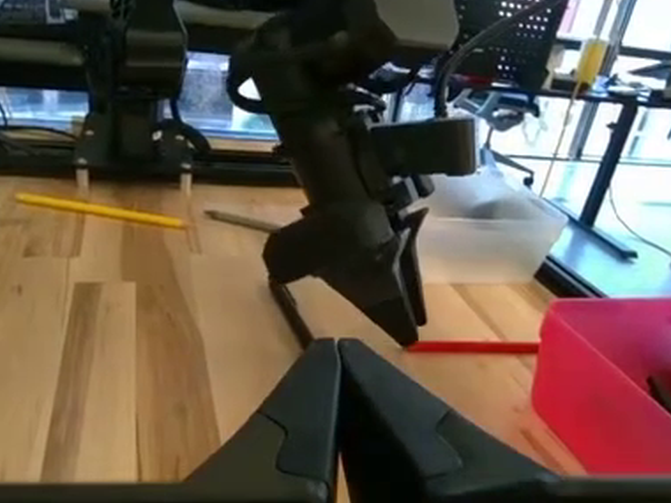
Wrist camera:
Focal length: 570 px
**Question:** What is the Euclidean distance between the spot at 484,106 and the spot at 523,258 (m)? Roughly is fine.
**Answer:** Approx. 3.26 metres.

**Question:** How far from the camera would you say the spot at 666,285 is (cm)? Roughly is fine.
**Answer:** Approx. 281 centimetres.

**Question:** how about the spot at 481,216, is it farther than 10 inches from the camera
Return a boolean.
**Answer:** True

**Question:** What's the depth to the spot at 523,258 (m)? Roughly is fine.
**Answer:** Approx. 0.53 metres.

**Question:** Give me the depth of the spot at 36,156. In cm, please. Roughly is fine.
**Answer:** Approx. 57 centimetres.

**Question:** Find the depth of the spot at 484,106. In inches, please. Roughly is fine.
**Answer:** Approx. 141 inches.

